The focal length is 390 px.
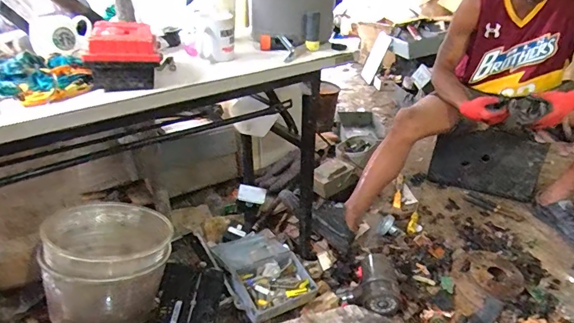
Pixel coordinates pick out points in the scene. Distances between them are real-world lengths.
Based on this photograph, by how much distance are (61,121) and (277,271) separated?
2.365 ft

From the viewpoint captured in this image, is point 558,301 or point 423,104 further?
point 423,104

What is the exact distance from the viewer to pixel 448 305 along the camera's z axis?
3.817 feet

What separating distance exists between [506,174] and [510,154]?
0.086 m

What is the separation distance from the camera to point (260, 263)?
3.741 ft

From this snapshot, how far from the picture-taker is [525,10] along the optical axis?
1.336 m

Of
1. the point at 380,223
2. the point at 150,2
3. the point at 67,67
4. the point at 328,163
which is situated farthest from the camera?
the point at 328,163

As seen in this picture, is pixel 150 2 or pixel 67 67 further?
pixel 150 2

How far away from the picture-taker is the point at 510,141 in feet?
4.931

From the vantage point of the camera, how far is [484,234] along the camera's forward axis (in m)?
1.396

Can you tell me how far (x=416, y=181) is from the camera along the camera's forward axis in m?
1.675

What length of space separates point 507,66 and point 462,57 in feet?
0.521

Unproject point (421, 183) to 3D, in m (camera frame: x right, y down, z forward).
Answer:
(0.571, 0.093, 1.661)

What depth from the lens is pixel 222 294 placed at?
1.054m

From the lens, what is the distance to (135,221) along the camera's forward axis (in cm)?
108.8

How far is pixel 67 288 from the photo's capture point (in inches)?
34.18

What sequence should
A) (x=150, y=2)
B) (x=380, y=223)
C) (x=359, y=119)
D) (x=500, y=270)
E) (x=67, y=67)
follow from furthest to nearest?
(x=359, y=119) > (x=380, y=223) > (x=500, y=270) > (x=150, y=2) > (x=67, y=67)

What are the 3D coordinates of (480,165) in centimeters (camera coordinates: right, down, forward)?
(78.4, 1.7, 158.7)

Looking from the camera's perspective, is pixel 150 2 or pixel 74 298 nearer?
pixel 74 298

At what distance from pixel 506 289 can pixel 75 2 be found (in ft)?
4.790

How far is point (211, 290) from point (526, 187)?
1.255 meters

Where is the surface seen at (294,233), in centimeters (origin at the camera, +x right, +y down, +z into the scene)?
(2.6, 25.3, 137.1)

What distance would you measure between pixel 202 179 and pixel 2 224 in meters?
0.659
